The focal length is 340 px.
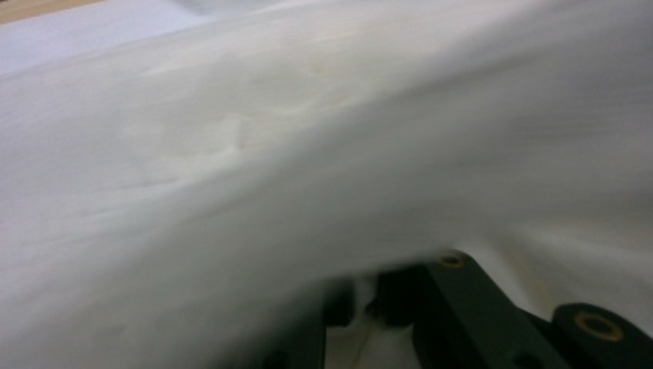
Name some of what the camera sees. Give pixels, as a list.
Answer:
- cloth [308, 154]

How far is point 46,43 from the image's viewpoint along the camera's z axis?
0.865ft

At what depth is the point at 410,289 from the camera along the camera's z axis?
0.077m
